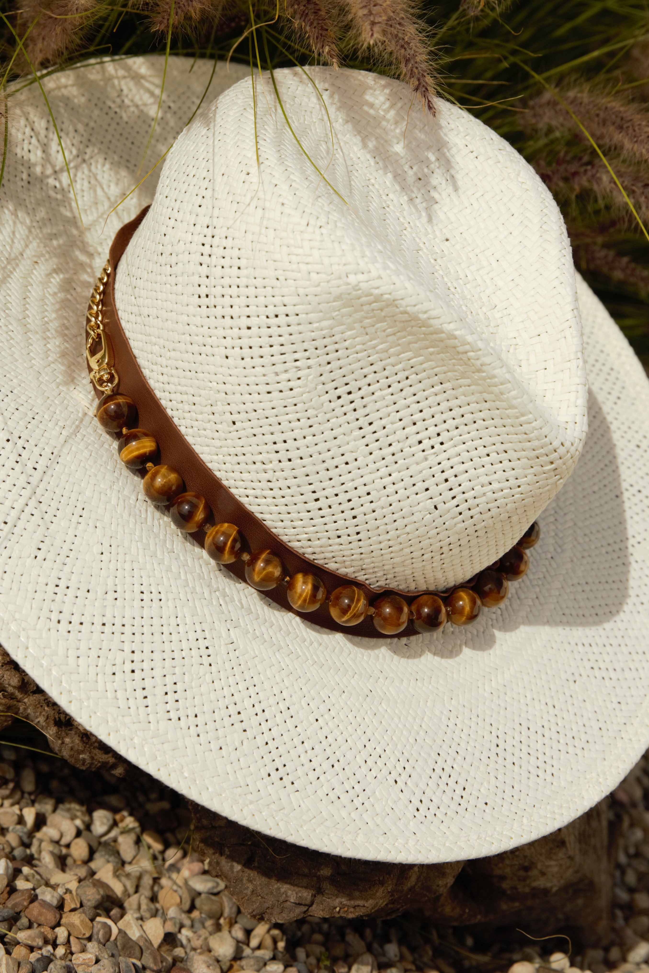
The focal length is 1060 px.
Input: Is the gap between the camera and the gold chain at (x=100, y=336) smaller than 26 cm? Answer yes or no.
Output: No
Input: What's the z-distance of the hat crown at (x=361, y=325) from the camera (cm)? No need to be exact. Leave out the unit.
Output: 35
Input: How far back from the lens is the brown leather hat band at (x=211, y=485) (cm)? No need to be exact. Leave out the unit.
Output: 38
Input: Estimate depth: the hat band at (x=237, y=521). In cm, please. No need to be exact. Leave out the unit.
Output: 38
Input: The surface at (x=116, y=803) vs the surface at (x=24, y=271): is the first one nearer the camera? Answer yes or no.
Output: No
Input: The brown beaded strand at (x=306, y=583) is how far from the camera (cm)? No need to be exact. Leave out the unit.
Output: 39
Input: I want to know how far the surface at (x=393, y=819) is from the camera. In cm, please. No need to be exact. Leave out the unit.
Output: 38
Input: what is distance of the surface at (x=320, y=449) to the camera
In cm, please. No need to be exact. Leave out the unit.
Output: 37
